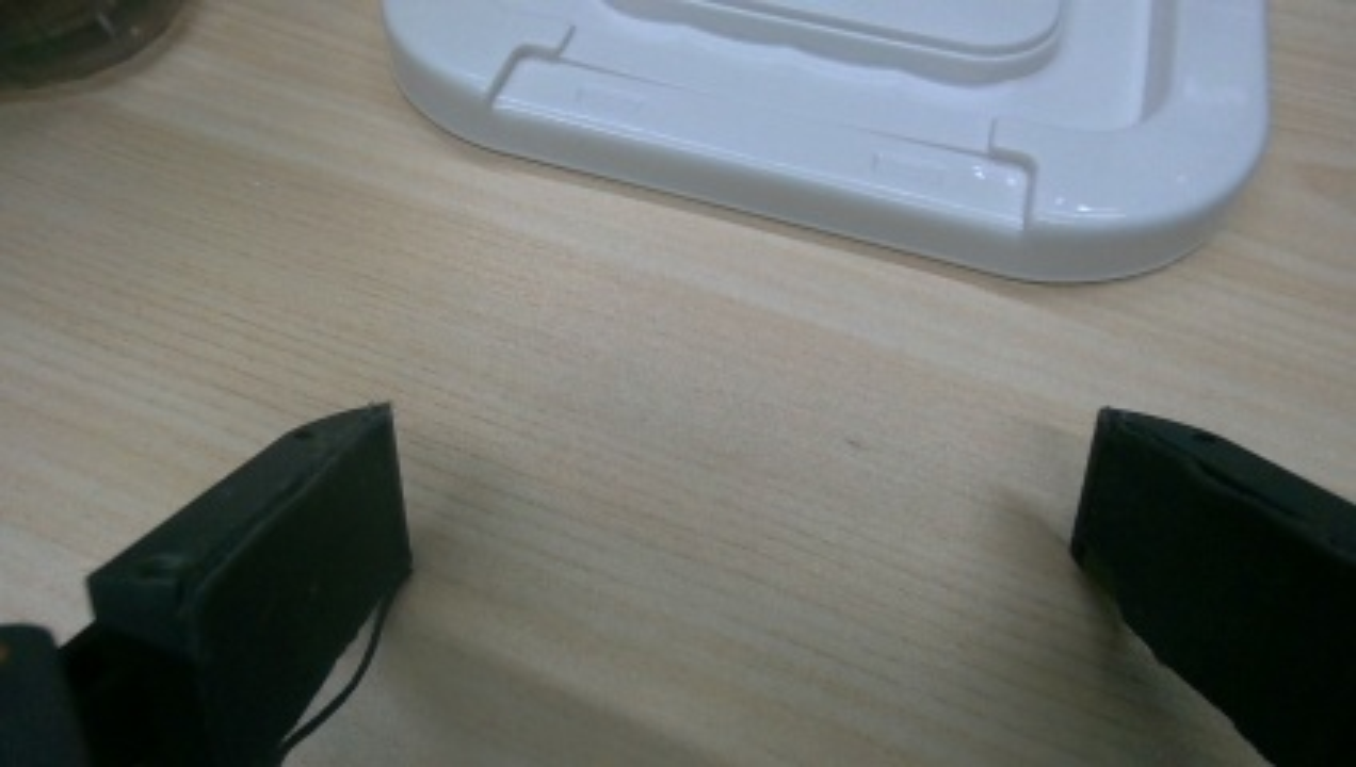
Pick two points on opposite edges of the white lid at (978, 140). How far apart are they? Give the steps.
Physical size: about 13.7 cm
Edges: (478, 140), (1264, 140)
Size in the image = 1264 - 478 = 786 px
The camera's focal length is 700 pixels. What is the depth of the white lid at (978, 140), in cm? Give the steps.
Depth = focal length * physical size / size in the image = 700 * 13.7 / 786 = 12.2 cm
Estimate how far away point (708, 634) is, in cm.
9.1
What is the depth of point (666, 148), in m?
0.12
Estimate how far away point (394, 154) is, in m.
0.13
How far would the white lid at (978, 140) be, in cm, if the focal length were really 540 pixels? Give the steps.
Depth = focal length * physical size / size in the image = 540 * 13.7 / 786 = 9.4 cm
